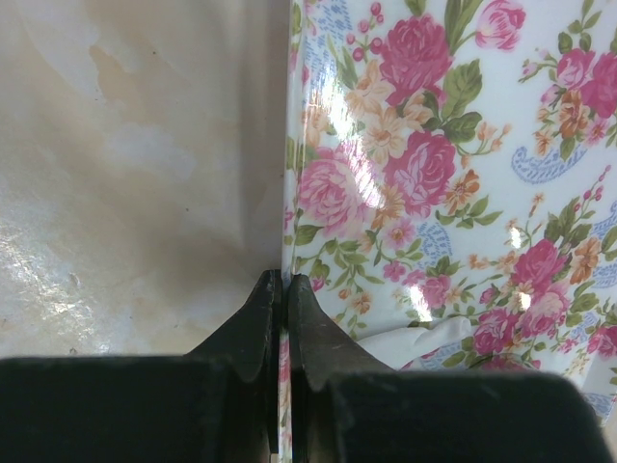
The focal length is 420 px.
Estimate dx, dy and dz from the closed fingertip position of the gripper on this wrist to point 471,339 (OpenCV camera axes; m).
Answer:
(0.084, 0.030, 0.046)

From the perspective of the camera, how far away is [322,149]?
129 mm

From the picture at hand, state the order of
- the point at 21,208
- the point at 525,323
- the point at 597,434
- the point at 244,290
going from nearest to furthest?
the point at 597,434 → the point at 21,208 → the point at 244,290 → the point at 525,323

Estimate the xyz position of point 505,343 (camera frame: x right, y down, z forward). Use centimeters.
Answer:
(9.4, 5.4, 20.5)

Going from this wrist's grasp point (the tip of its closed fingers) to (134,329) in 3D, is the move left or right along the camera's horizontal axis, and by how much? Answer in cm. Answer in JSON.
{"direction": "left", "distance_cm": 4.8}

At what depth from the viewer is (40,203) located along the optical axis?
0.107 meters

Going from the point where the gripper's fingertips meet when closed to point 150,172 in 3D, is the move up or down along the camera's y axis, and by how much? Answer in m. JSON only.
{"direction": "up", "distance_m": 0.036}

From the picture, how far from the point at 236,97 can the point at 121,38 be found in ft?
0.105

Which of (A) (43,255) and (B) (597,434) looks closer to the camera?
(B) (597,434)

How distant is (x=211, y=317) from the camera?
14.2 centimetres

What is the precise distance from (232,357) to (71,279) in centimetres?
7.1

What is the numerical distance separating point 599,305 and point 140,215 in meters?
0.227

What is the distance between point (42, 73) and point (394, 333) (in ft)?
0.490

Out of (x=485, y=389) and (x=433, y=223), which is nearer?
(x=485, y=389)

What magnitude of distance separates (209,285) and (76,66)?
7.4 centimetres

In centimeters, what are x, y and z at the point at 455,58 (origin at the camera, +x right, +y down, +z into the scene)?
(4.5, -5.4, 13.2)

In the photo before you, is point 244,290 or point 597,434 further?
point 244,290

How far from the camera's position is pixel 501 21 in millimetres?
132

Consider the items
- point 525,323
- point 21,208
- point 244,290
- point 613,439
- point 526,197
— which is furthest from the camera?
point 613,439

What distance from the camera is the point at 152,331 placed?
0.136 m

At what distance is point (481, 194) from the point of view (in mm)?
160

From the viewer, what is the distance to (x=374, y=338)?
0.559ft

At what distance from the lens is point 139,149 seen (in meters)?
0.111

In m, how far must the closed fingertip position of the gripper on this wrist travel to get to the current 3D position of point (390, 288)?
0.044

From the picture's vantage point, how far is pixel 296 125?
0.405ft

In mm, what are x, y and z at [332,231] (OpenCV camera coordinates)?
(8, 0, 143)

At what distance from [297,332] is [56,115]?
8.0cm
